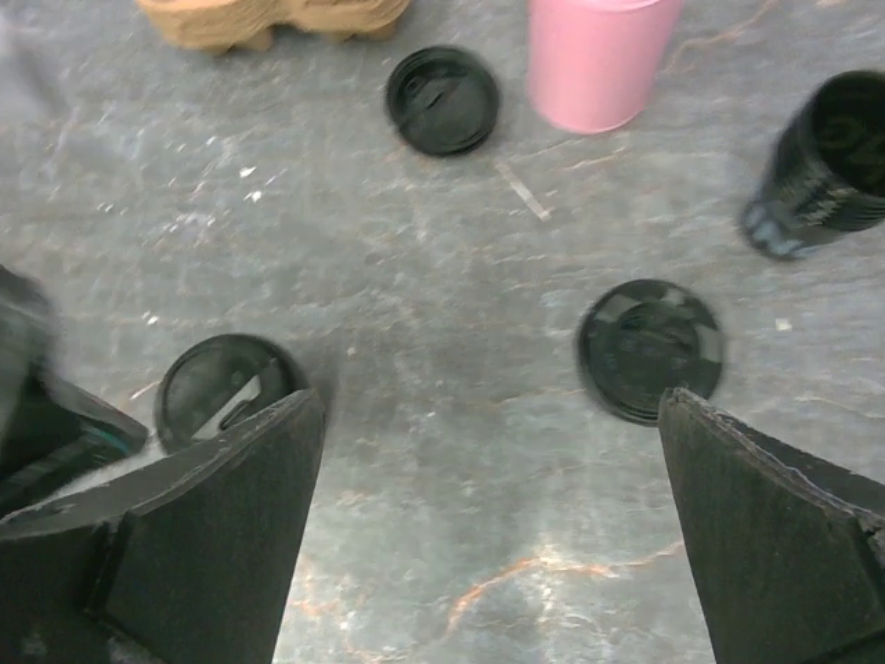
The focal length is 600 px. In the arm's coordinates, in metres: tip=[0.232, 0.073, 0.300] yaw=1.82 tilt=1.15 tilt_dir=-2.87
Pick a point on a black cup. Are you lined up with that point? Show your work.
Black cup: at (859, 158)
Where the gripper would land if it went straight down: (508, 461)
Error right in the picture ≈ 0.243 m
Error up in the picture ≈ 0.200 m
Picture right, in the arm's axes = (cos(yaw), sin(yaw)) = (cos(1.82), sin(1.82)) = (-0.247, 0.969)
Picture up, in the arm's axes = (-sin(yaw), cos(yaw)) = (-0.969, -0.247)
Move = error right × picture right + error up × picture up = 0.243 × (-0.247, 0.969) + 0.200 × (-0.969, -0.247) = (-0.254, 0.186) m
Target = tip + move = (0.232, 0.073) + (-0.254, 0.186) = (-0.022, 0.259) m
Distance to move = √((-0.254)² + 0.186²) = 0.315 m
Lined up (within 0.02 m)? 0.315 ≥ 0.02, so no
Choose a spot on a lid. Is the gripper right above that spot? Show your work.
Lid: at (647, 335)
Where the gripper would land if it went straight down: (508, 461)
Error right in the picture ≈ 0.083 m
Error up in the picture ≈ 0.068 m
Picture right, in the arm's axes = (cos(yaw), sin(yaw)) = (cos(1.82), sin(1.82)) = (-0.247, 0.969)
Picture up, in the arm's axes = (-sin(yaw), cos(yaw)) = (-0.969, -0.247)
Move = error right × picture right + error up × picture up = 0.083 × (-0.247, 0.969) + 0.068 × (-0.969, -0.247) = (-0.086, 0.064) m
Target = tip + move = (0.232, 0.073) + (-0.086, 0.064) = (0.146, 0.137) m
Distance to move = √((-0.086)² + 0.064²) = 0.107 m
Lined up (within 0.02 m)? 0.107 ≥ 0.02, so no
